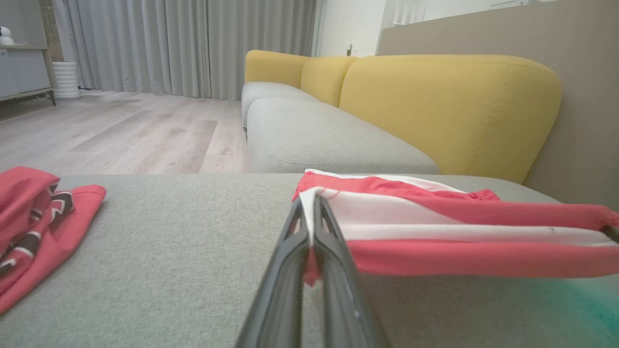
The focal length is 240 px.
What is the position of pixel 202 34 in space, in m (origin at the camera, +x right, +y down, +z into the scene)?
(-1.384, -1.933, 2.962)

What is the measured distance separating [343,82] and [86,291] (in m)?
1.715

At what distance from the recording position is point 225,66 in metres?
3.188

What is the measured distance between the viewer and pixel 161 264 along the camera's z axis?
206 mm

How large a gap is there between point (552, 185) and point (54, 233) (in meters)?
1.177

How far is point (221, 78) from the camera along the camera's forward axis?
3238 millimetres

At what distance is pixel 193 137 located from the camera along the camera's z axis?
170.4cm

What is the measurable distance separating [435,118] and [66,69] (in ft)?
10.635

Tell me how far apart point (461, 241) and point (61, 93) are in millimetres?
3388

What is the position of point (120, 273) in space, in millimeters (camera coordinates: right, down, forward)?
(-160, 74, 193)

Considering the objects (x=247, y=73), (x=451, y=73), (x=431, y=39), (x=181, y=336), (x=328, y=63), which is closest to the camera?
(x=181, y=336)

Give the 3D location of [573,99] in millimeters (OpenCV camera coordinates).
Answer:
(822, -270, 694)

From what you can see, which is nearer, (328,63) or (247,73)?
(328,63)

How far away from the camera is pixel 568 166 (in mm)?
714

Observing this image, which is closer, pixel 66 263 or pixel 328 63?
pixel 66 263

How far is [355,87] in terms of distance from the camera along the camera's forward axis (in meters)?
1.423

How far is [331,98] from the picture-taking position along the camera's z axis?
1739 mm

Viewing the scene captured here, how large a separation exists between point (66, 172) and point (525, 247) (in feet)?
5.084

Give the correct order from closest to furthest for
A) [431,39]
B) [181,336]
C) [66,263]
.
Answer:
[181,336] → [66,263] → [431,39]

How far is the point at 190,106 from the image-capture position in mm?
2641

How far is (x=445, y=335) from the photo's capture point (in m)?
0.183

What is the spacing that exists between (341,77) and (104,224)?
1658 mm

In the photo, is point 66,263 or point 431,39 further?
point 431,39
